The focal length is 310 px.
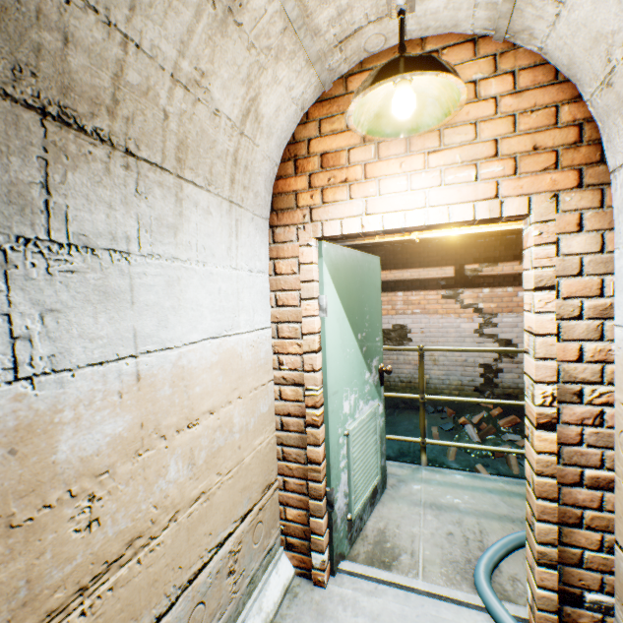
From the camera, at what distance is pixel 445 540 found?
2.26 meters

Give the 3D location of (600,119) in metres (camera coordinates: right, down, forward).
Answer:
(1.24, -0.82, 1.35)

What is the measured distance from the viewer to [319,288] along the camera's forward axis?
1.93 m

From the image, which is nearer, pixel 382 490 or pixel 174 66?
pixel 174 66

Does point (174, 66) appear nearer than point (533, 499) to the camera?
Yes

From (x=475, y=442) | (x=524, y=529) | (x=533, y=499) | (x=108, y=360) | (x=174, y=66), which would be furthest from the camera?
(x=475, y=442)

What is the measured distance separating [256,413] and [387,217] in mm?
1308

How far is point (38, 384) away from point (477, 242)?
20.2 feet

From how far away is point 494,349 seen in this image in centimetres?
297

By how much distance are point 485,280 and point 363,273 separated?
427cm

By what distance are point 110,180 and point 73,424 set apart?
734 mm

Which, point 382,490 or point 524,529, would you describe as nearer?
point 524,529

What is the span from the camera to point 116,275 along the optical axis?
1007 mm

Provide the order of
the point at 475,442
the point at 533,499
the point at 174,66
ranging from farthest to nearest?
1. the point at 475,442
2. the point at 533,499
3. the point at 174,66

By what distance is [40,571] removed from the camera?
0.79m

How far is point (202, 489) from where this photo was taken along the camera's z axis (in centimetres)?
136

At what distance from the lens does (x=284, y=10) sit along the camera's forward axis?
127 centimetres

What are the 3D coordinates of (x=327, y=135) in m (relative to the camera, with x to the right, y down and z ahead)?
(0.09, -1.01, 1.80)

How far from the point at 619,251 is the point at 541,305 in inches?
14.0

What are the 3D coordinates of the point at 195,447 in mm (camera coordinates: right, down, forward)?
(-489, 572, 1326)

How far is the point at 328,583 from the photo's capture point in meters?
1.95

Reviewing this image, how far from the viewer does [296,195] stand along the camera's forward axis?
1.88 meters

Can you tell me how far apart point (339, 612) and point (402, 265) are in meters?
5.33
